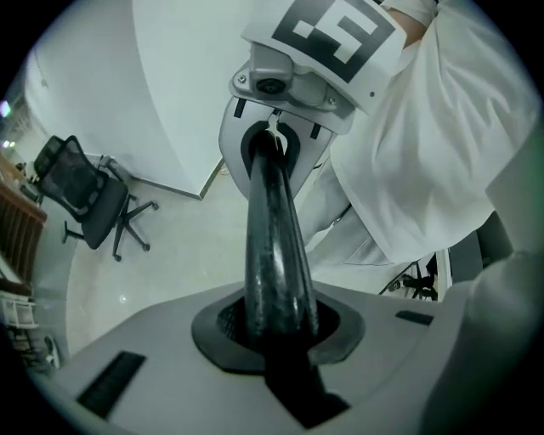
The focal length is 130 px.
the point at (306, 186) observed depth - 1.42m
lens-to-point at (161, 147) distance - 0.60m
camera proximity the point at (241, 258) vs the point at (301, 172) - the point at (301, 172)
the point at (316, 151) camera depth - 0.11m
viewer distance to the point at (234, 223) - 1.11m
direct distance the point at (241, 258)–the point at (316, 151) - 1.02m
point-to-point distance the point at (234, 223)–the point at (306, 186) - 0.88m
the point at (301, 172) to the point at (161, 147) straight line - 0.96m
